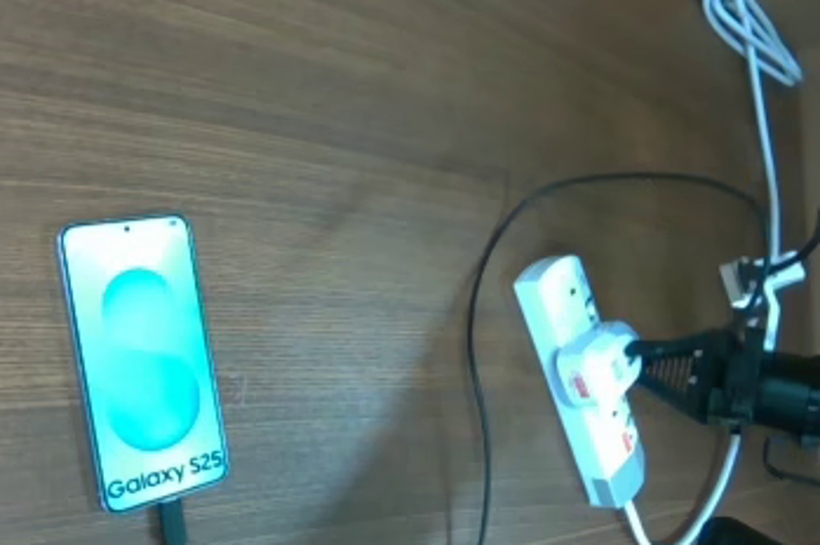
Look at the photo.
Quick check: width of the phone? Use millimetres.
approx. 67 millimeters
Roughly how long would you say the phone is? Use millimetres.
approx. 143 millimeters
